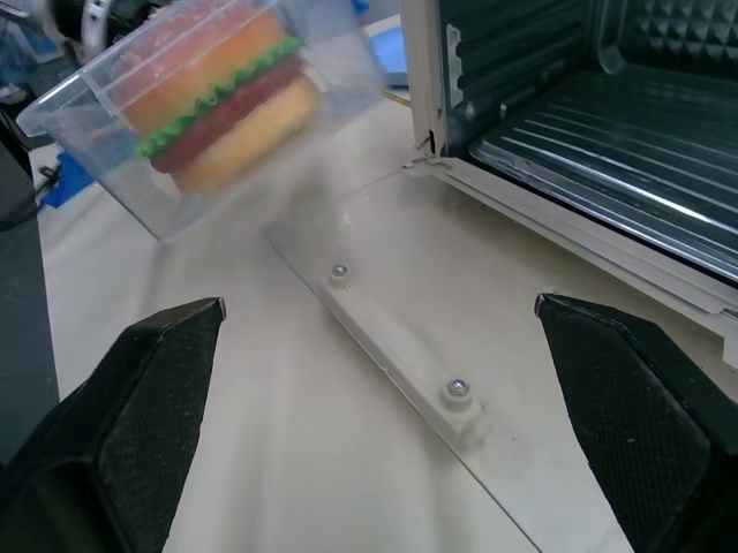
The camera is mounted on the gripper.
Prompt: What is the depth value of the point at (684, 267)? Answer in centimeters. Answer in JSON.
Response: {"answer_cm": 22.2}

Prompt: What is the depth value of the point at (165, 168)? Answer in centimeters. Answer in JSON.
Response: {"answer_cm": 25.7}

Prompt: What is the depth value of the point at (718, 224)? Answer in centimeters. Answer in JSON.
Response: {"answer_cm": 23.9}

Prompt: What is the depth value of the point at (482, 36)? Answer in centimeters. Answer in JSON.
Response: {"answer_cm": 30.8}

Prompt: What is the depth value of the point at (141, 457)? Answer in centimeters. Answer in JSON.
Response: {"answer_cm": 6.4}

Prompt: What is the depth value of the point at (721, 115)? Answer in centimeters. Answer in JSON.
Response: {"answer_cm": 30.5}

